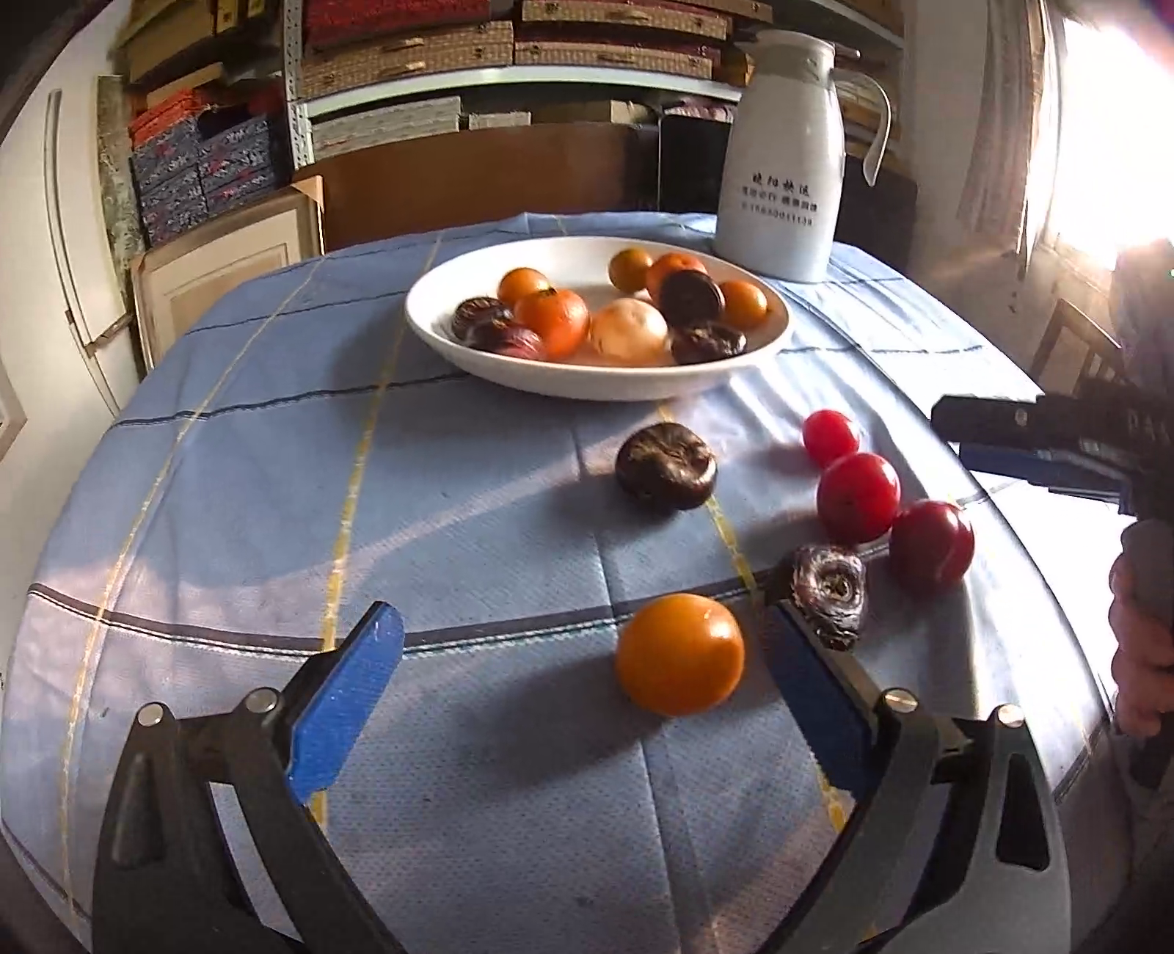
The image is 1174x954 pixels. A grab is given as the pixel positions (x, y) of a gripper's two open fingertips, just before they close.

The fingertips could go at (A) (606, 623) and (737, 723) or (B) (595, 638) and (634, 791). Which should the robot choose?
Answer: A

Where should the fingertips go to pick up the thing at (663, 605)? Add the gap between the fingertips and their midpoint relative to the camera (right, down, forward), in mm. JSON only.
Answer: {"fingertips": [[588, 629], [754, 713]], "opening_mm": 60, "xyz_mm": [28, 59, 129]}

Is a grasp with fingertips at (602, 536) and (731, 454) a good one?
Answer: Yes

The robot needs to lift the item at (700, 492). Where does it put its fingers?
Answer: [[590, 467], [734, 498]]

